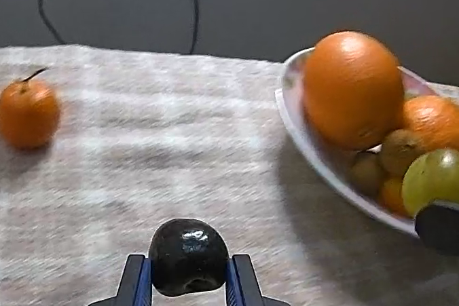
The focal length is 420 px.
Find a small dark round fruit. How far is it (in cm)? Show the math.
Pixel: (187, 252)
Endpoints: (150, 260), (227, 251)
Size in pixels = √((227 - 150)² + (260 - 251)²) = 78 px
True size ≈ 2.3 cm
Depth = focal length · true size / size in pixels = 420 · 2.3 / 78 = 12.4 cm
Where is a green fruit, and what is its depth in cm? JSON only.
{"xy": [447, 176], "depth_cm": 13.5}
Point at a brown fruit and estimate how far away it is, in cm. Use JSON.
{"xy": [402, 145], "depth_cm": 20.2}
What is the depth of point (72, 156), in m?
0.219
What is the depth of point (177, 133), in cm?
24.9
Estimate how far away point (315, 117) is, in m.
0.234
